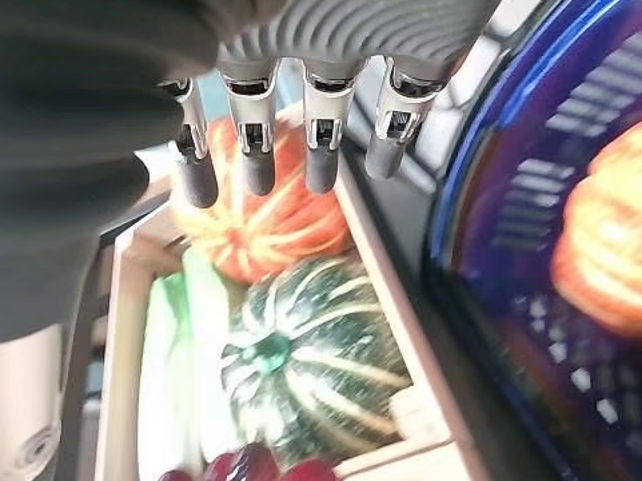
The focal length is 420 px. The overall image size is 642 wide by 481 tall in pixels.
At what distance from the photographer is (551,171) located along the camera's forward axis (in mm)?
378

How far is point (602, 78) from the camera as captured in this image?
12.96 inches

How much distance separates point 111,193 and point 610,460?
0.367 meters

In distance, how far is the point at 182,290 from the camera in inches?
21.68

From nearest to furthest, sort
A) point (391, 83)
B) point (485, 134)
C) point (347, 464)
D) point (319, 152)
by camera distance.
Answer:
point (391, 83) < point (319, 152) < point (347, 464) < point (485, 134)

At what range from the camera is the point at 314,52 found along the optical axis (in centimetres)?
8.7

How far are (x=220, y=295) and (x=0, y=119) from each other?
47.6cm

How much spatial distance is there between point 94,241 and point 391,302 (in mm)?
293

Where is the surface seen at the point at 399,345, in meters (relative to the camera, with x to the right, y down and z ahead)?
(0.059, 0.079, 0.316)

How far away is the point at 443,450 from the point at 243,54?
26.7 cm

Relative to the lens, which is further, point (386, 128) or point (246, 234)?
point (246, 234)

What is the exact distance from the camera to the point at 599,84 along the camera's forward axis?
0.333m

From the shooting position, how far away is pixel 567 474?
0.282 meters

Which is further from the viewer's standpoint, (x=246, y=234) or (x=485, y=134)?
(x=246, y=234)

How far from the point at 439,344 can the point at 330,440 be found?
0.117 m

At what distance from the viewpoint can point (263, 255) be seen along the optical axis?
0.460m

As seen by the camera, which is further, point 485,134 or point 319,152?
point 485,134

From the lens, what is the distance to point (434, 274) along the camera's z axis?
0.387 m

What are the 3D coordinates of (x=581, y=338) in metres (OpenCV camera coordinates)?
(0.224, 0.086, 0.374)

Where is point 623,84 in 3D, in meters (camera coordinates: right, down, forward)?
(0.215, -0.109, 0.331)

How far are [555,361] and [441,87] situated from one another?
31.6 cm

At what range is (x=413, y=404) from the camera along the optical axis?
291 millimetres

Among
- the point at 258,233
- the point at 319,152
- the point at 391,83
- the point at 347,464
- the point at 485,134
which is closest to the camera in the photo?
the point at 391,83
